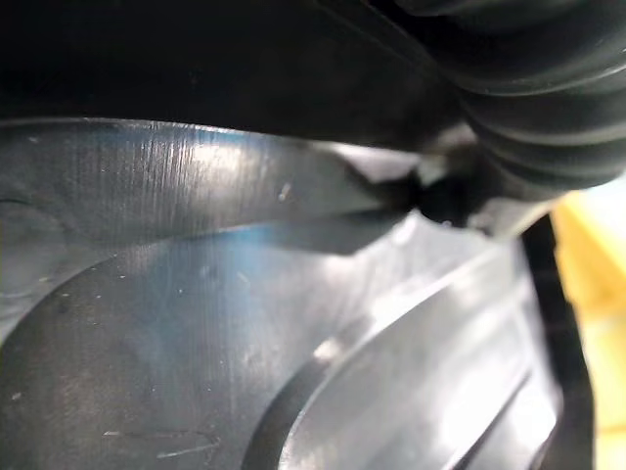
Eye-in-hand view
Query: Of pixel <60, 317> and pixel <290, 326>, which has the smaller depth?
Result: pixel <60, 317>
Query: Pixel <148, 430> is how far from the camera, in inches? Roughly is fine. Say it as you would aloud.
Result: three inches
Query: How far away from the viewer does pixel <126, 440> sit, in inches? Roughly is fine. Say it as you would aloud.
Result: three inches
